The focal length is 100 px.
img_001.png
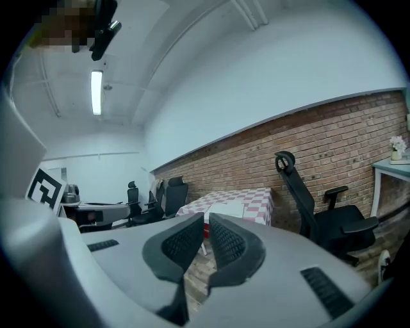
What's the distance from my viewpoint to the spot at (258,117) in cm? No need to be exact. 82
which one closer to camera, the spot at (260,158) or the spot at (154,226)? spot at (154,226)
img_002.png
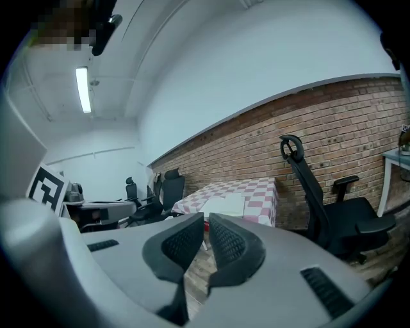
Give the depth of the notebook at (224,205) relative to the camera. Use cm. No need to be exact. 57
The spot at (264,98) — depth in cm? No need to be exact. 63
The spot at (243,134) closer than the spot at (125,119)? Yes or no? yes
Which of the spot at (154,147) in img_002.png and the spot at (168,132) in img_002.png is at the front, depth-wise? spot at (168,132) in img_002.png
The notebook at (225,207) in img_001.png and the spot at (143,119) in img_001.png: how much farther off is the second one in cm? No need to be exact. 198
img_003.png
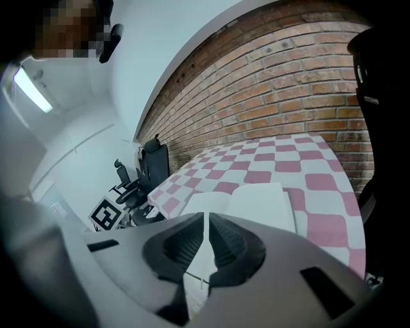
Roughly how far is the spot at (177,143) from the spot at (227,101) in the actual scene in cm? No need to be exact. 79
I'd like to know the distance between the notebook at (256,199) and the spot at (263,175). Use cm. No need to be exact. 11
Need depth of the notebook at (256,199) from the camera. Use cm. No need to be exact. 20
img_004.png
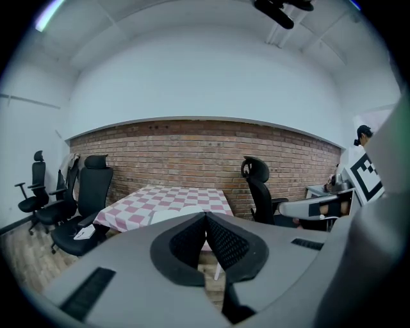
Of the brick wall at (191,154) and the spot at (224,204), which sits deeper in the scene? brick wall at (191,154)
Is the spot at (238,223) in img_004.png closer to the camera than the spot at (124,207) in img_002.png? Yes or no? yes
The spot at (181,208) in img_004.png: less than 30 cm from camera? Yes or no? no
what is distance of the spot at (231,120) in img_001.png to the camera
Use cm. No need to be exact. 100
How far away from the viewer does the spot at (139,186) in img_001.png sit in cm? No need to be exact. 260
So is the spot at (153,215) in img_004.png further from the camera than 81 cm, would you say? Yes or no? no
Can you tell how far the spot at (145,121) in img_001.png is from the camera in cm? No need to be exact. 280
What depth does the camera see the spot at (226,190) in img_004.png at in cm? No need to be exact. 96
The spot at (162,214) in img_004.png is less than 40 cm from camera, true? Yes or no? no
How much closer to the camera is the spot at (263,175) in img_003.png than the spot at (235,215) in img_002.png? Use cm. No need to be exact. 17
